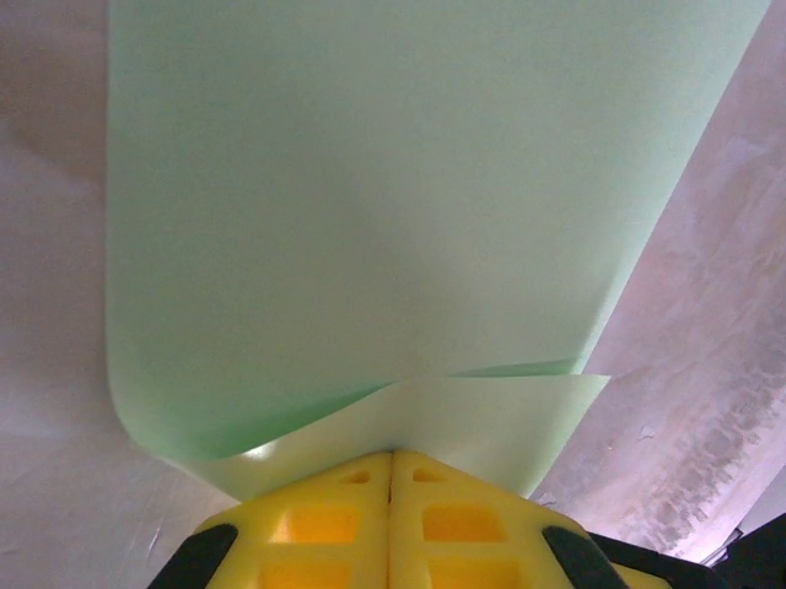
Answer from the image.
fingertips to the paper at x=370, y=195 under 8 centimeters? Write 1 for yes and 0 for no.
1

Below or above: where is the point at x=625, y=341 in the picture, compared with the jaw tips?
above

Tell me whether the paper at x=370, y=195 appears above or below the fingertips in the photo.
above

